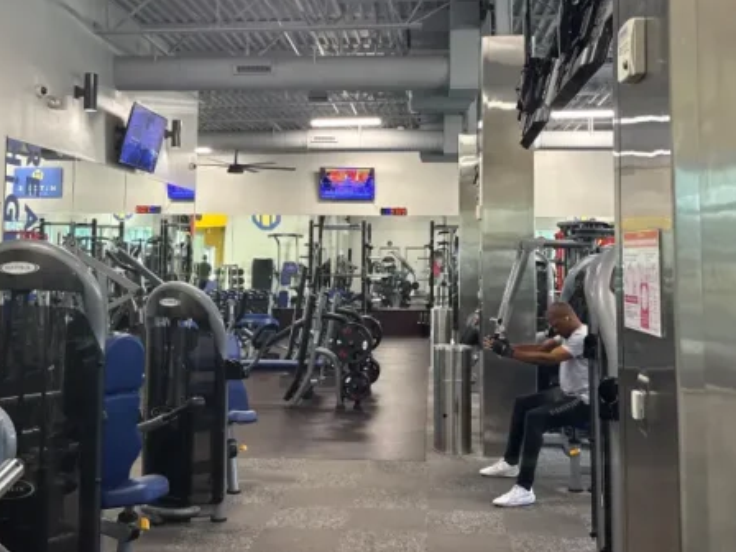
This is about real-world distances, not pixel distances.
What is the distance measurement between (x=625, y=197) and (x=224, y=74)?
9.42m

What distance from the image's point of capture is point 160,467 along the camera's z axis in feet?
15.3

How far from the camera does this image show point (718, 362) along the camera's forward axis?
151 cm

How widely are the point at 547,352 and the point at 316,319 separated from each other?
4.44m

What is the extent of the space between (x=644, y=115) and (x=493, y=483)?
4.28 meters

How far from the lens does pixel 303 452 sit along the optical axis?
651 cm

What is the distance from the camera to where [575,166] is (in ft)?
56.8

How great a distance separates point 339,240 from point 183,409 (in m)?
12.4

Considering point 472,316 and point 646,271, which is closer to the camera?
point 646,271

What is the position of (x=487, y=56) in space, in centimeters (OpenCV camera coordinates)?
(106, -195, 663)

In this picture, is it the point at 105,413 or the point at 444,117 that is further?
the point at 444,117

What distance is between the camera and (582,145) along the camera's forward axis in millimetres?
14626

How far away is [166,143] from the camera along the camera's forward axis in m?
12.7

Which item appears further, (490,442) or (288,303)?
(288,303)

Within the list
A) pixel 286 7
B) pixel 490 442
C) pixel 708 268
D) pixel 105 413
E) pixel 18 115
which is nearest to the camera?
pixel 708 268

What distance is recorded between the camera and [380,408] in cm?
866

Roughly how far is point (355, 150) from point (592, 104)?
5537 mm

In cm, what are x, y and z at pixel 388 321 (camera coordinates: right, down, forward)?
(46, 99, 1695)

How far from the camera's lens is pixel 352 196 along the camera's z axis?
17665 mm

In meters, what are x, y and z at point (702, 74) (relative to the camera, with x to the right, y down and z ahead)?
(0.68, -0.41, 1.52)

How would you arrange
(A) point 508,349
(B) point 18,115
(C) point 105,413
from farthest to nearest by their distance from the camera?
(B) point 18,115, (A) point 508,349, (C) point 105,413

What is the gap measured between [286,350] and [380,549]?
22.0 feet

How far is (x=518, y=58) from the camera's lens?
6573 millimetres
